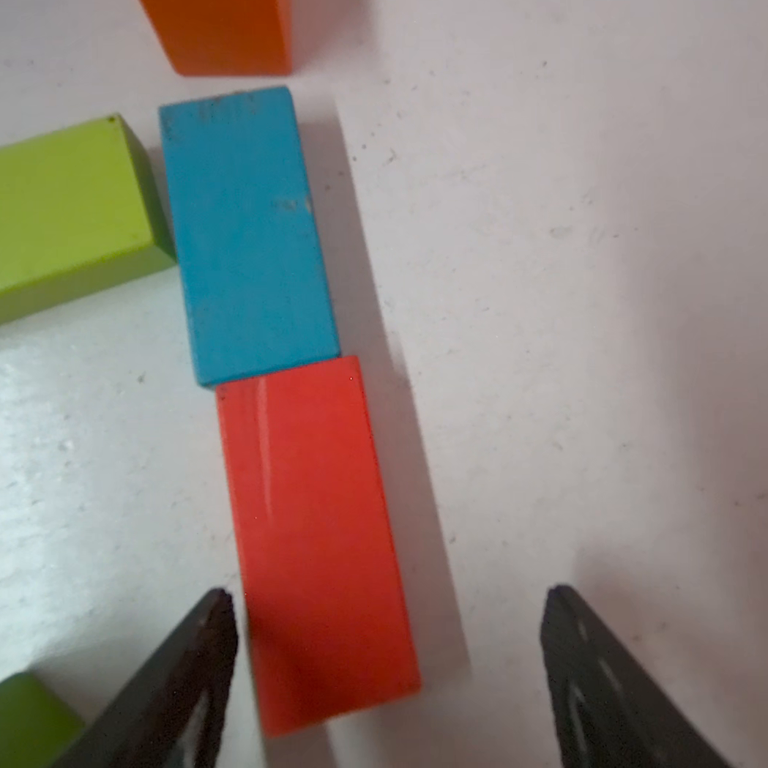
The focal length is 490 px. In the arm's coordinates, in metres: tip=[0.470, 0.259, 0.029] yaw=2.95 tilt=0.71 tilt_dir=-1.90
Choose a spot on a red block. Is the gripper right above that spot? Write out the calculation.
Red block: at (318, 542)
Where the gripper would land: (399, 614)
Gap right in the image ≈ -0.016 m
Gap up in the image ≈ 0.013 m
Image right, in the arm's axes = (cos(yaw), sin(yaw)) = (cos(2.95), sin(2.95)) = (-0.982, 0.190)
Image up, in the arm's axes = (-sin(yaw), cos(yaw)) = (-0.190, -0.982)
Move = gap right * image right + gap up * image up = -0.016 * (-0.982, 0.190) + 0.013 * (-0.190, -0.982) = (0.013, -0.016) m
Goal = tip + move = (0.470, 0.259) + (0.013, -0.016) = (0.483, 0.243) m
Length of the move = sqrt(0.013^2 + (-0.016)^2) = 0.021 m
Lined up (within 0.02 m)? 0.021 >= 0.02, so no
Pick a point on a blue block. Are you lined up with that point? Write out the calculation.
Blue block: at (250, 230)
Where the gripper would land: (399, 614)
Gap right in the image ≈ -0.033 m
Gap up in the image ≈ 0.071 m
Image right, in the arm's axes = (cos(yaw), sin(yaw)) = (cos(2.95), sin(2.95)) = (-0.982, 0.190)
Image up, in the arm's axes = (-sin(yaw), cos(yaw)) = (-0.190, -0.982)
Move = gap right * image right + gap up * image up = -0.033 * (-0.982, 0.190) + 0.071 * (-0.190, -0.982) = (0.019, -0.076) m
Goal = tip + move = (0.470, 0.259) + (0.019, -0.076) = (0.489, 0.183) m
Length of the move = sqrt(0.019^2 + (-0.076)^2) = 0.078 m
Lined up (within 0.02 m)? 0.078 >= 0.02, so no
